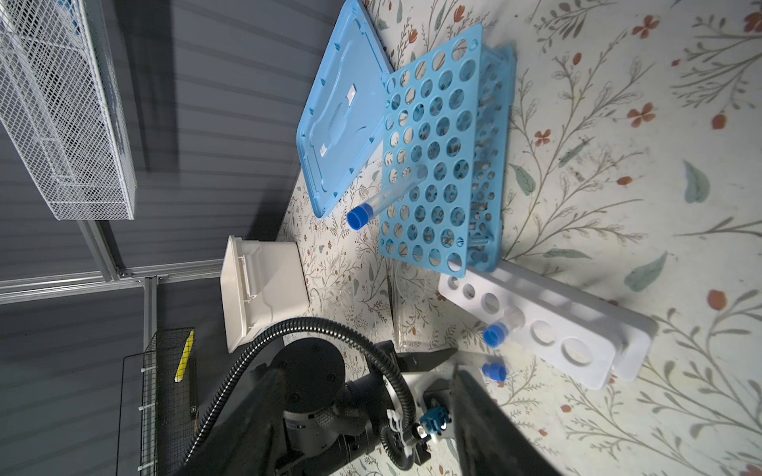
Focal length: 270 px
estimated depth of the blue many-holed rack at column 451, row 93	246 mm
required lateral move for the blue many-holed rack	right
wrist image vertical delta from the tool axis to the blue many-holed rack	up by 84 mm
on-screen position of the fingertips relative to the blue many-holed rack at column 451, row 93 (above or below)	below
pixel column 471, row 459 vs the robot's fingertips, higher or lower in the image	lower
